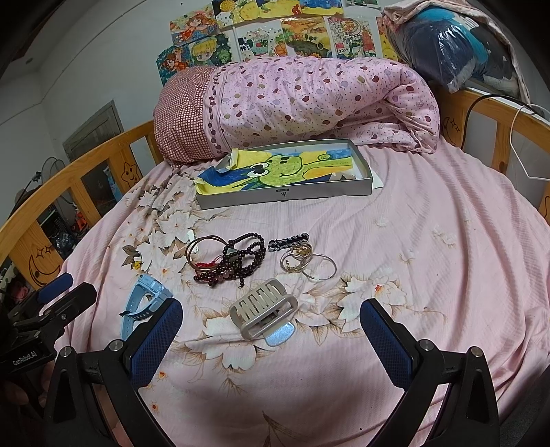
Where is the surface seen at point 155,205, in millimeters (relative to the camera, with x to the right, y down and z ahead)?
(-283, -82, 458)

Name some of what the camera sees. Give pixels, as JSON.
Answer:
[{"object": "braided band", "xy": [288, 240]}, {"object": "bead strings", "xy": [237, 262]}]

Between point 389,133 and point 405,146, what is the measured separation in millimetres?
61

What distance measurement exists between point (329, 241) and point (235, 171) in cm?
36.5

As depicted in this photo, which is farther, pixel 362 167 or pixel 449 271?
pixel 362 167

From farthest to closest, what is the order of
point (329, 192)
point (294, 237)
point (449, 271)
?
point (329, 192), point (294, 237), point (449, 271)

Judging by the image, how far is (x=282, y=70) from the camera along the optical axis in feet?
1.574

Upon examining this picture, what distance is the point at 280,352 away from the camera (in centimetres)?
18.1

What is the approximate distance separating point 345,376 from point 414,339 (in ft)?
0.379

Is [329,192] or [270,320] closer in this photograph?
[270,320]

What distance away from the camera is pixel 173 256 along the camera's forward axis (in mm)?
321

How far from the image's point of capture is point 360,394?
0.132 m

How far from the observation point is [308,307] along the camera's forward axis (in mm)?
213

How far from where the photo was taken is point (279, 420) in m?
0.130

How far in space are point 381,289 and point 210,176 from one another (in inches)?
16.91

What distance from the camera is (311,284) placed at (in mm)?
235

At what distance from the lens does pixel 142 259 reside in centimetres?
33.8

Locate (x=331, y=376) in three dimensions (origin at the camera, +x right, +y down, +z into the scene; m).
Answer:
(0.053, 0.120, 0.153)
